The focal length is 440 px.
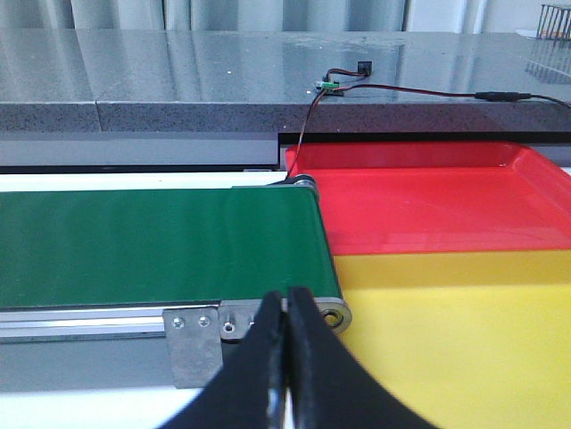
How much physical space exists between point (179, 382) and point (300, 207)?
158mm

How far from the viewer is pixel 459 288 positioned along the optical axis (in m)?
0.375

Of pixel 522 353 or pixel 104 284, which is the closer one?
pixel 104 284

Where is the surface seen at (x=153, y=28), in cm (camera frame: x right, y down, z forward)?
(-30.8, -40.5, 100.8)

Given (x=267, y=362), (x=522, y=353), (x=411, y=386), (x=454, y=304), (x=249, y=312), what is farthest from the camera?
(x=454, y=304)

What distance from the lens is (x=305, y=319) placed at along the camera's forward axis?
9.5cm

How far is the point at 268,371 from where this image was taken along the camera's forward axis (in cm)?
7.6

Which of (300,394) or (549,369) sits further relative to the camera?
(549,369)

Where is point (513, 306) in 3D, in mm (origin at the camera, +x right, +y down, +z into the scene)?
(183, 82, 359)

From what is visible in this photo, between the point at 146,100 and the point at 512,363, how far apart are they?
462 millimetres

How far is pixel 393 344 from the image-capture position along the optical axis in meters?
0.321

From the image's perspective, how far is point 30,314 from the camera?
0.260 meters

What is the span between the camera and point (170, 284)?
279 millimetres

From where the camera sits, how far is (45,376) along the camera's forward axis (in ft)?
0.972

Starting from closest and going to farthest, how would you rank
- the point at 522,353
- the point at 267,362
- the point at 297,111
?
1. the point at 267,362
2. the point at 522,353
3. the point at 297,111

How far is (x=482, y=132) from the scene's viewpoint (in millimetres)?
572

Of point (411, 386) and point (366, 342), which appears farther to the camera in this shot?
point (366, 342)

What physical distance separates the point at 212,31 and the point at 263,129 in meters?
0.562

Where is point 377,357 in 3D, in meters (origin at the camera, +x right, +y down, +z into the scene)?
(0.063, 0.107, 0.311)

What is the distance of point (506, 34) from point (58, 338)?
1104 mm

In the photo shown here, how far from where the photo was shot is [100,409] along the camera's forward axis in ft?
0.920

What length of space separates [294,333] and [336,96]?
49.8cm

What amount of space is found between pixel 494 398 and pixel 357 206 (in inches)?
9.99
